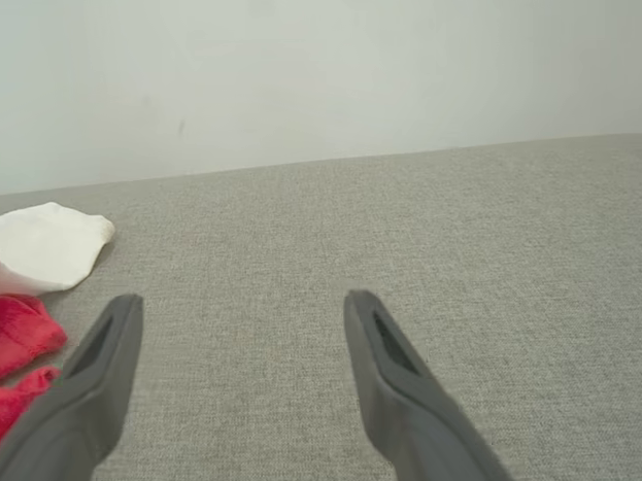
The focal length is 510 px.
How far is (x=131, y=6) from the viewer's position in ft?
1.711

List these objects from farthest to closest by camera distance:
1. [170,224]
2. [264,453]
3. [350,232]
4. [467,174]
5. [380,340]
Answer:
[467,174] → [170,224] → [350,232] → [264,453] → [380,340]

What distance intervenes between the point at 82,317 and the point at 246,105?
0.378m

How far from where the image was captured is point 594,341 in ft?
0.733

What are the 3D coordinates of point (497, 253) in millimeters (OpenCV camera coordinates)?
(94, 8, 283)

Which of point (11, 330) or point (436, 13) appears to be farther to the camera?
point (436, 13)

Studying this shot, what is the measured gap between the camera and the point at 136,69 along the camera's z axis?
549 mm

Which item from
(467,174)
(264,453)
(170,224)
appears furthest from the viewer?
(467,174)

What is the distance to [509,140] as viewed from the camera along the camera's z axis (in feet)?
1.984

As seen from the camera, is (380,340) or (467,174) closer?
(380,340)

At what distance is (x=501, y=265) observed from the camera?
274 mm

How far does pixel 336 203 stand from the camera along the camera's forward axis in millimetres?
352

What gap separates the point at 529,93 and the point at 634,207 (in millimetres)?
293

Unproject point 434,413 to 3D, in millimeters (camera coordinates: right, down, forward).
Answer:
(18, 27, 78)

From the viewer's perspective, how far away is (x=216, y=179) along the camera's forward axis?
0.426 metres

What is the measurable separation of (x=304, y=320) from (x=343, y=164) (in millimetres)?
221

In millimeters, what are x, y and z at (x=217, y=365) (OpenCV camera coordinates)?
(-46, 56, 217)

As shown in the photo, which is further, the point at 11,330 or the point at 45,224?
the point at 45,224

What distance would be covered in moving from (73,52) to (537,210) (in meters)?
0.488

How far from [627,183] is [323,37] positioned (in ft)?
1.070

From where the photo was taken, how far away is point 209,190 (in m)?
0.398

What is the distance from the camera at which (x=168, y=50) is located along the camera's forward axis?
1.781 feet

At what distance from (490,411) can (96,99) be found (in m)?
0.534
